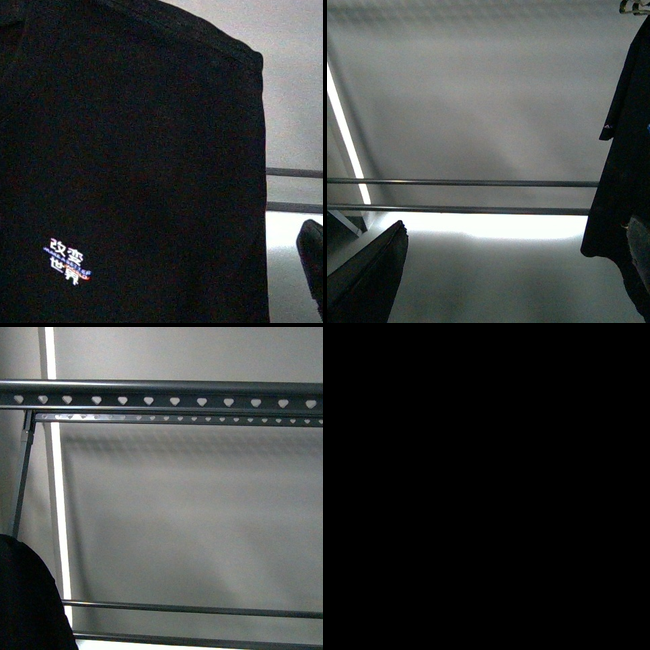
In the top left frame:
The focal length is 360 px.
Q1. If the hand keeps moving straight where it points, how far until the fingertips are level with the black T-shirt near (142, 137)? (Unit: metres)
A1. 0.127

